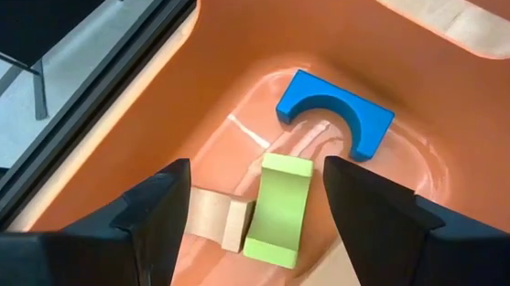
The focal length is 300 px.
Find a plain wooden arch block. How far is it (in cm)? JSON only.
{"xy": [221, 211], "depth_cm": 18.1}
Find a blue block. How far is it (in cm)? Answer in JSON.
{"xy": [310, 93], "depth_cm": 17.3}
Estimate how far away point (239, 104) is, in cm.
21.2
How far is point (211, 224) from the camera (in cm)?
18.2
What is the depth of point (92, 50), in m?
1.254
